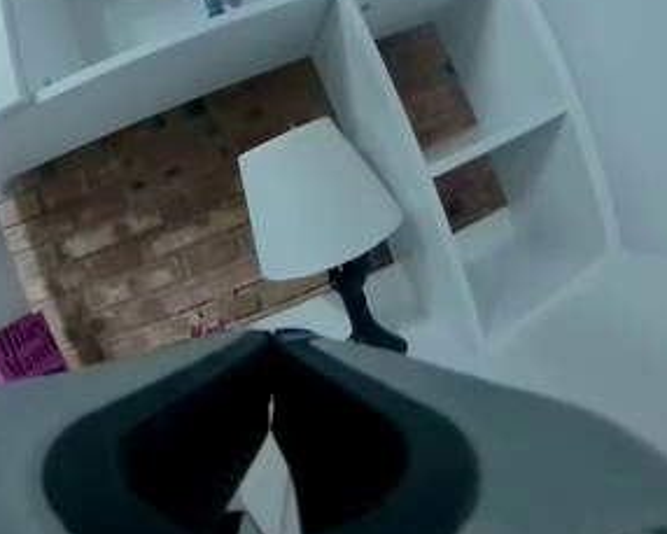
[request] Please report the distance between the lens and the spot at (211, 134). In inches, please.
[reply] 24.9 in
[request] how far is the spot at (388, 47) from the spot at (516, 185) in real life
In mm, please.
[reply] 391 mm
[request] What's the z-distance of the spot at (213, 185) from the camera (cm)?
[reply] 65.7 cm
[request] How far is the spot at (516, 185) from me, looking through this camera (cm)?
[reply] 65.6 cm
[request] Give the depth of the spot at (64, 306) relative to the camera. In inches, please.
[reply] 25.4 in
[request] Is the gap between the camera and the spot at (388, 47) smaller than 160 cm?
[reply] yes
